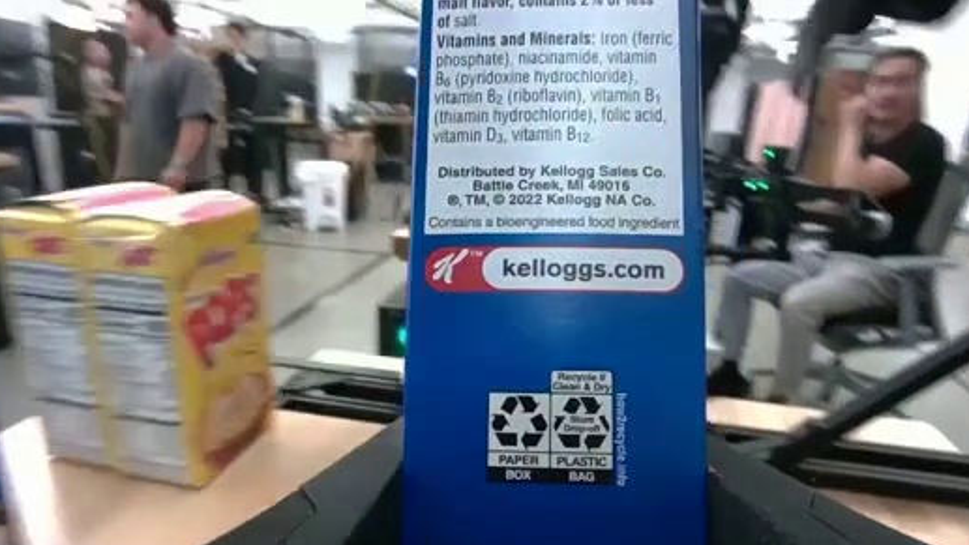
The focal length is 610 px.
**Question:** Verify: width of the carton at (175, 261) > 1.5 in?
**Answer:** Yes.

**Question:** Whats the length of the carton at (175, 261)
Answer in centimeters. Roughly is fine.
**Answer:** 13 cm.

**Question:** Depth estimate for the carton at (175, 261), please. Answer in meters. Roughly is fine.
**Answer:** 0.25 m.

